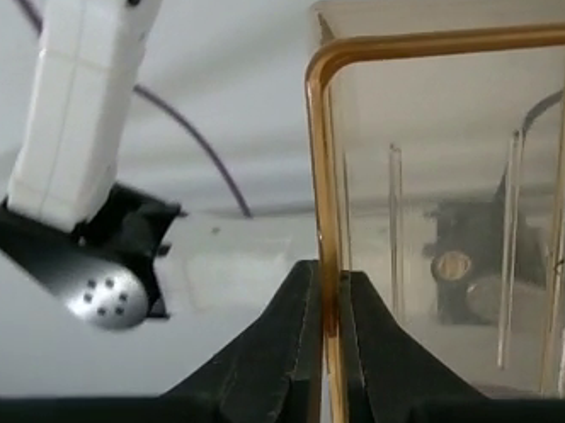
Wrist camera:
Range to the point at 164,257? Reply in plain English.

That's 0.474 metres.

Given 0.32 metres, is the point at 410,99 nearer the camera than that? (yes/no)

yes

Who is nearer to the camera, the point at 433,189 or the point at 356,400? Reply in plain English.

The point at 356,400.

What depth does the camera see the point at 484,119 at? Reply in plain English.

Roughly 0.173 metres from the viewpoint.

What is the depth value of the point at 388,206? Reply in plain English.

The point at 388,206 sits about 0.181 metres away.

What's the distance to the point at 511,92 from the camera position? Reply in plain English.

About 0.169 metres from the camera.

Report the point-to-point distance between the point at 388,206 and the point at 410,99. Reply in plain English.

Around 0.030 metres, point to point.

